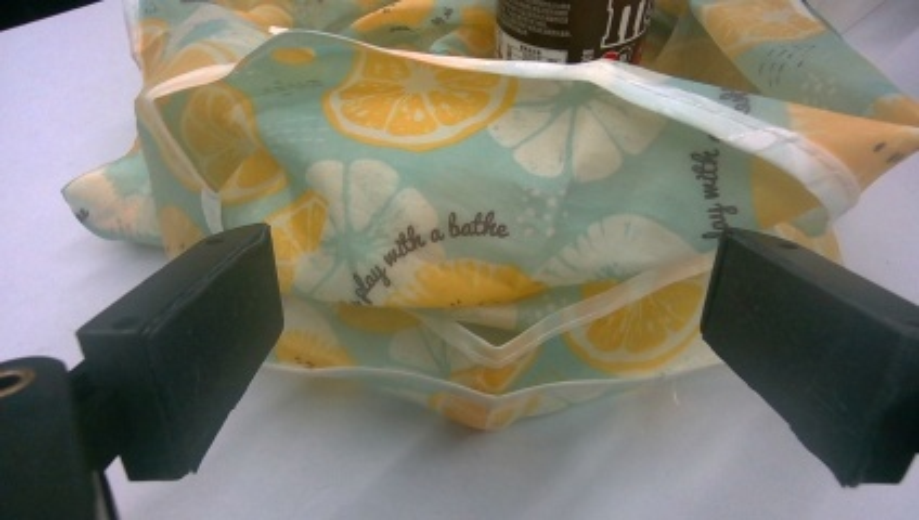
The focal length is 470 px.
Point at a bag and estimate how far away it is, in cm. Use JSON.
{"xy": [499, 200], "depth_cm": 10.2}
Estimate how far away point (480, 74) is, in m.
0.111
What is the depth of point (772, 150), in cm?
8.7
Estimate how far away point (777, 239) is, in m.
0.090
